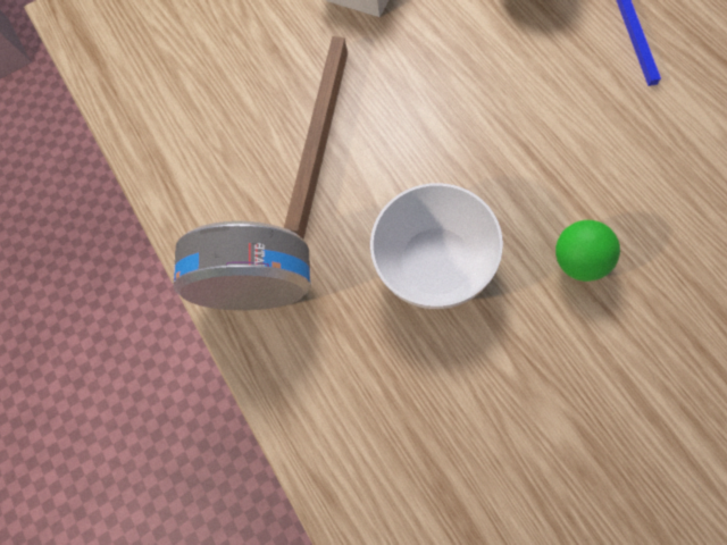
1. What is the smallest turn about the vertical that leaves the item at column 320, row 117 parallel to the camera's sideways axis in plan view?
approx. 79 degrees
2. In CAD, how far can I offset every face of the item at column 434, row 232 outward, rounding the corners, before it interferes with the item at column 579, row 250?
approx. 4.0 centimetres
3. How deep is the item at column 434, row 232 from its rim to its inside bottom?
approx. 3.7 centimetres
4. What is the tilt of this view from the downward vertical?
approx. 20 degrees
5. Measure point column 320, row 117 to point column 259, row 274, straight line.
approx. 16.0 centimetres
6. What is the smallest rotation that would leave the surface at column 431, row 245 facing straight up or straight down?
approx. 0 degrees
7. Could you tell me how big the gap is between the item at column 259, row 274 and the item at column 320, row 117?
approx. 1.8 centimetres
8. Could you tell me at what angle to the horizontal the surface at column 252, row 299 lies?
approx. 90 degrees
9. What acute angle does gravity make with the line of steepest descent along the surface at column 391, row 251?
approx. 36 degrees
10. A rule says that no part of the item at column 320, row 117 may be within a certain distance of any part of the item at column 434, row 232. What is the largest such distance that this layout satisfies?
approx. 6.1 centimetres
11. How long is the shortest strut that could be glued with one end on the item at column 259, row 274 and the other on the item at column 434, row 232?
approx. 4.2 centimetres
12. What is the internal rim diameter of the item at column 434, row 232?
approx. 8.4 centimetres
